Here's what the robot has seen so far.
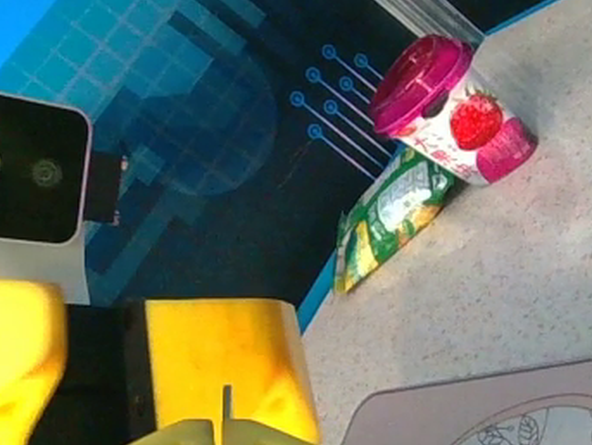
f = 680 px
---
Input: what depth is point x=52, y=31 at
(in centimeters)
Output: 69.1 cm
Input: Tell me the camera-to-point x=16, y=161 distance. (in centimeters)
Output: 18.4 cm
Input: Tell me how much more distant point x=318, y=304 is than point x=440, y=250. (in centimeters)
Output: 15.6 cm
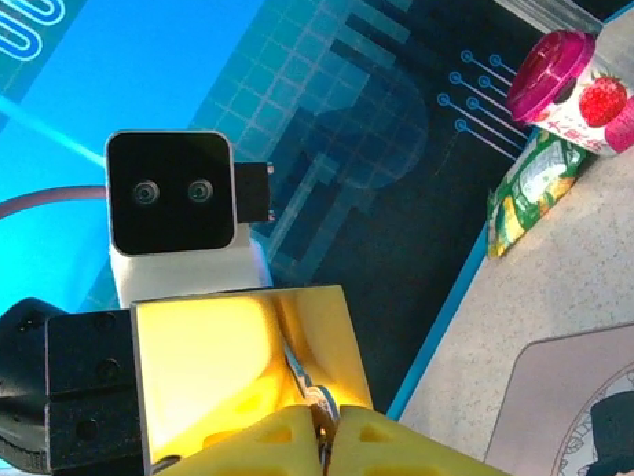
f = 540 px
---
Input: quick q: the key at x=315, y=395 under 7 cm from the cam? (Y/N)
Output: N
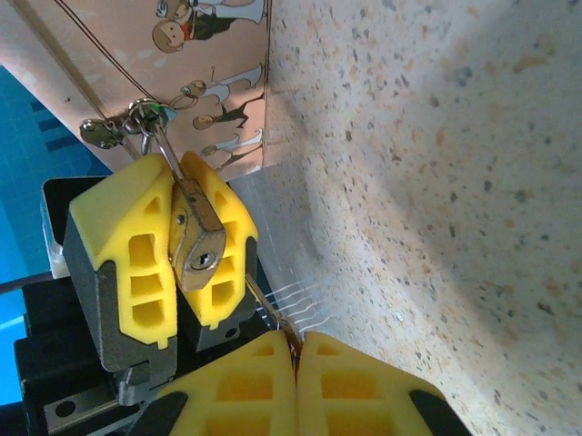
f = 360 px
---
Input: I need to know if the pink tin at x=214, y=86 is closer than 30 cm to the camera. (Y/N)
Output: Y
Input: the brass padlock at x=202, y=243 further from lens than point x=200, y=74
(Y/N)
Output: N
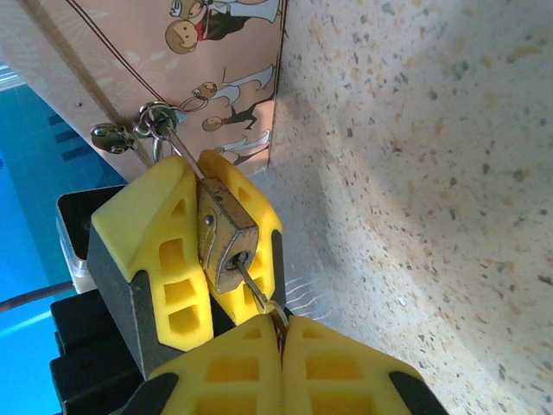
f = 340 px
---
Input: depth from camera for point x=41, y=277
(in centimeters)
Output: 67.2 cm
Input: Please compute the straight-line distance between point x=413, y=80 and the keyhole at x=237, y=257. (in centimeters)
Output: 6.8 cm
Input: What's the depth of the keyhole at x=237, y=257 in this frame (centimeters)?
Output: 10.5 cm
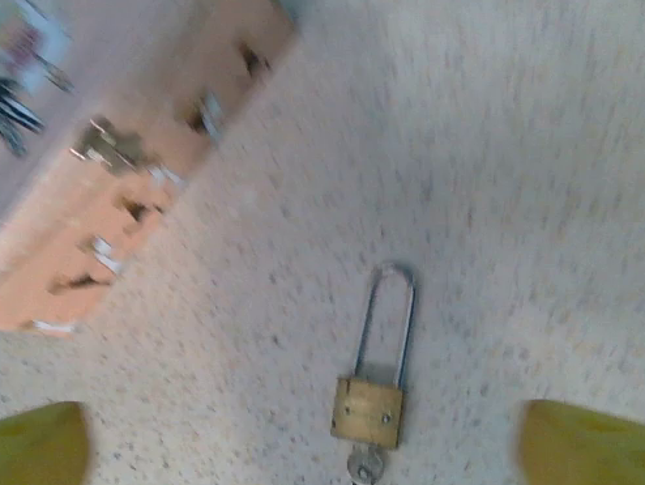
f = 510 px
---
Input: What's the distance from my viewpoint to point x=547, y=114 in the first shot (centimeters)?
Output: 57.2 cm
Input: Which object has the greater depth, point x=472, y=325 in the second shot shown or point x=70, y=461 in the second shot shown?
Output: point x=472, y=325 in the second shot shown
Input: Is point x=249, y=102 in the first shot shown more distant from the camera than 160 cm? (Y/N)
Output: N
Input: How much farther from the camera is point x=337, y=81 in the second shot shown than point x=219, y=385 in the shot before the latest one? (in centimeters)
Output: 67.2 cm
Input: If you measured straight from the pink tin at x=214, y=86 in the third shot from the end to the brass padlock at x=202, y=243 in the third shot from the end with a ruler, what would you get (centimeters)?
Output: 7.5 cm
